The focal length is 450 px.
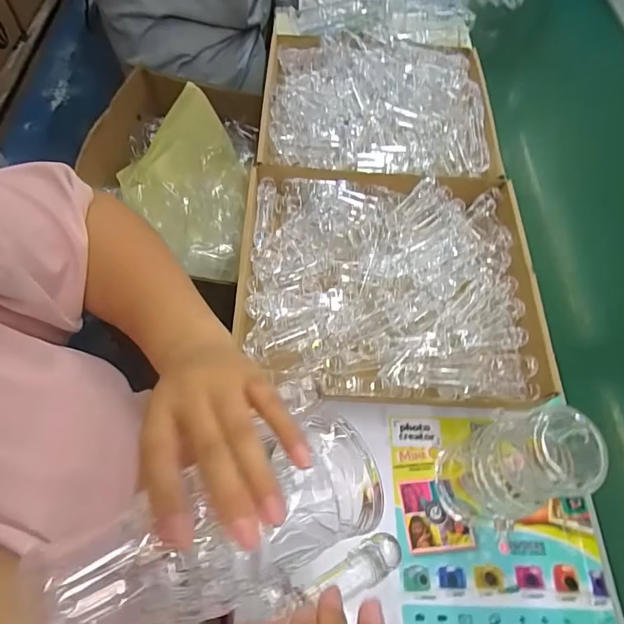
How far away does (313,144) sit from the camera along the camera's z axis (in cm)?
55.7

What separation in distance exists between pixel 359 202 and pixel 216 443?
362 mm

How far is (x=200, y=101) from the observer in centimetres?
83.4

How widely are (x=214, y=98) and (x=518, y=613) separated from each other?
0.863 metres

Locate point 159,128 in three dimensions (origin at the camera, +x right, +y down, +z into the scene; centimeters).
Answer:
(-29.0, -34.9, 84.7)

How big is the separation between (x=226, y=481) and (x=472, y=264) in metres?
0.387

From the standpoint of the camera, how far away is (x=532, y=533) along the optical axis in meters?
0.431

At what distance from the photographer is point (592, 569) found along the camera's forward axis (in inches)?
16.55

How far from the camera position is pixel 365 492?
0.285 meters

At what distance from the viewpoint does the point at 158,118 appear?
86.6 cm

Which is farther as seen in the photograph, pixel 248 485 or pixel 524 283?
pixel 524 283

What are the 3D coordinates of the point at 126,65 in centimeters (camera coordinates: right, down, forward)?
(-37.1, -49.2, 88.3)

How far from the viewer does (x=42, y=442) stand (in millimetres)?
251

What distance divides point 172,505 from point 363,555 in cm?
12.9

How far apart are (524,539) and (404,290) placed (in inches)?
10.15

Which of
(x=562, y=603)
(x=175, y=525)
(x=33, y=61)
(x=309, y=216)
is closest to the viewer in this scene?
(x=175, y=525)

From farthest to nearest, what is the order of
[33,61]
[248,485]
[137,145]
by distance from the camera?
[33,61] > [137,145] > [248,485]

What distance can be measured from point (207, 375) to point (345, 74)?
21.03 inches

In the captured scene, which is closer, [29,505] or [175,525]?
[175,525]

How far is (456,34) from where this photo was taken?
710 millimetres

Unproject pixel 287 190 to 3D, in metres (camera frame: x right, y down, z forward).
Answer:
(-0.030, -0.150, 0.559)

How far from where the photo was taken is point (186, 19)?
2.766 feet

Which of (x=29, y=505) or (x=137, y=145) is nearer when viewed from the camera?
(x=29, y=505)
